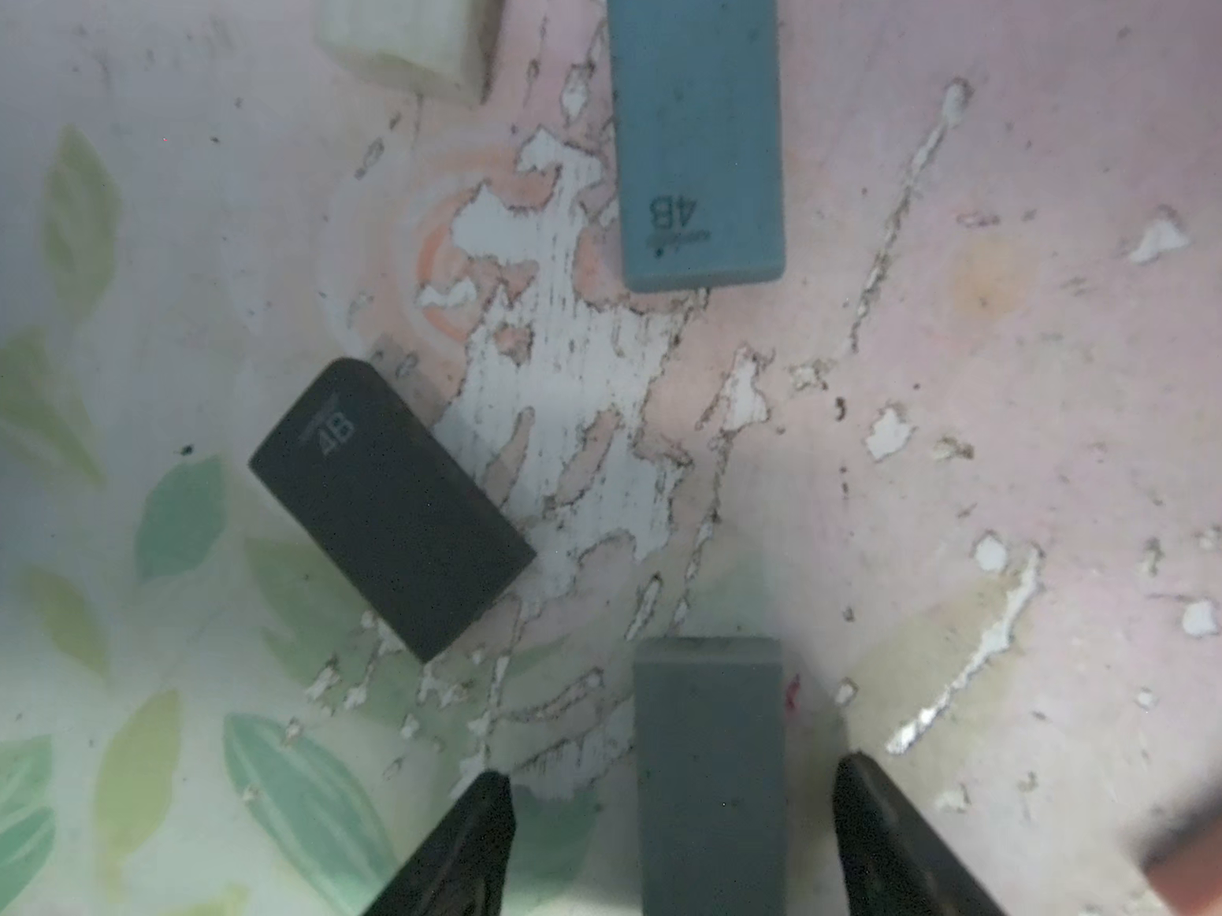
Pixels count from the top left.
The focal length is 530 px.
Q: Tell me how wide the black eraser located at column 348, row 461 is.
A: approx. 2.5 centimeters
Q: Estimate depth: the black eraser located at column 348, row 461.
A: approx. 8.5 centimeters
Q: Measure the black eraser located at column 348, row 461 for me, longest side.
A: approx. 4.3 centimeters
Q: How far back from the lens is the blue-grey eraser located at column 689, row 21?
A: approx. 7.4 centimeters
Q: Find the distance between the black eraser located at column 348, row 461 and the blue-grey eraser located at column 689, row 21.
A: approx. 8.0 centimeters
